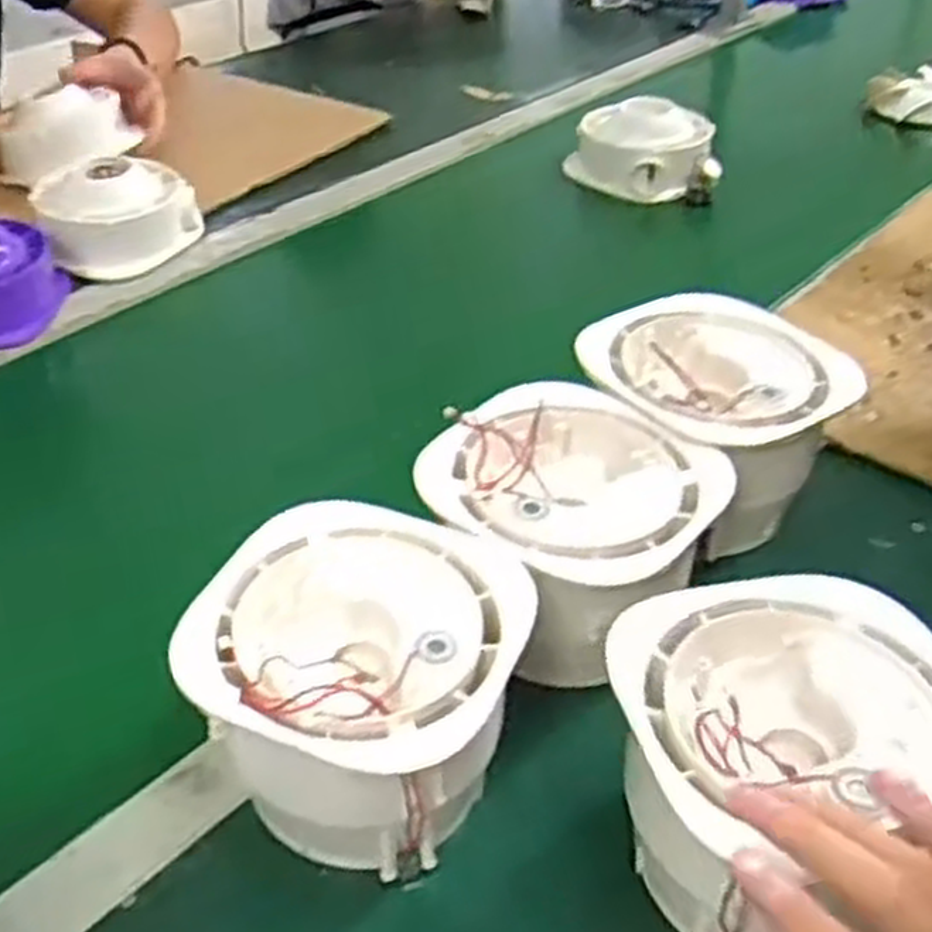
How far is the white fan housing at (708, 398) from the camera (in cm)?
64.9
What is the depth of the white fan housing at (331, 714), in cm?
49.3
